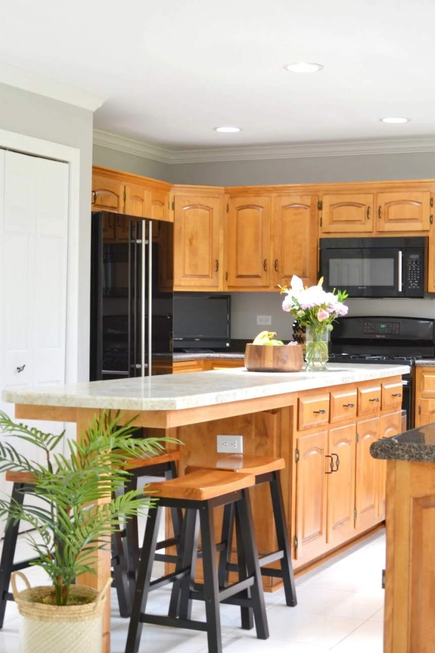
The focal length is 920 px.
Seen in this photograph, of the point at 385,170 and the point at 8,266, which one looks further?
the point at 385,170

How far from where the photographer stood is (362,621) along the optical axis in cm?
344

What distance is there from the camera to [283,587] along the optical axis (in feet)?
12.8

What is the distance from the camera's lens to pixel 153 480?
4842mm

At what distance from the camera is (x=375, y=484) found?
4933 millimetres

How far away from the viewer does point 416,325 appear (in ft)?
22.4

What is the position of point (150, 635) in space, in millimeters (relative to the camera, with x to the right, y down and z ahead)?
(-239, 1105, 3263)

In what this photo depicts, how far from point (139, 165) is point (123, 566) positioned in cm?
429

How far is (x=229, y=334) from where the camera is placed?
743 centimetres

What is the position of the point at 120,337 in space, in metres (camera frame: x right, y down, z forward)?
(-0.59, 0.07, 5.63)

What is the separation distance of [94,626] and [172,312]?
11.3 feet

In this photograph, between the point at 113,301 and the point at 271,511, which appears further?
the point at 113,301

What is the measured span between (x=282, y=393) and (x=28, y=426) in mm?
1687

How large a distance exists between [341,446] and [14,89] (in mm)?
2531

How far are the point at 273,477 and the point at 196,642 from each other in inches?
26.6

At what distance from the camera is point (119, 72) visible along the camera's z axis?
4.91 metres

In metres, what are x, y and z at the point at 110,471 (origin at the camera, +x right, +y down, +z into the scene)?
(-0.33, 0.44, 2.80)

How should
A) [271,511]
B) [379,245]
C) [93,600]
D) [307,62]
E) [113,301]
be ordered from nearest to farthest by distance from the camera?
[93,600] < [271,511] < [307,62] < [113,301] < [379,245]

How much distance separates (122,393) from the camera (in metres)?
3.14

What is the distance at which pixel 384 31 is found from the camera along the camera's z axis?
418 cm

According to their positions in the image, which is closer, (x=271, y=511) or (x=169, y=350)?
(x=271, y=511)

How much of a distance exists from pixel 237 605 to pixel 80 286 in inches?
98.7

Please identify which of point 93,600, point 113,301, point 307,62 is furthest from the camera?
point 113,301
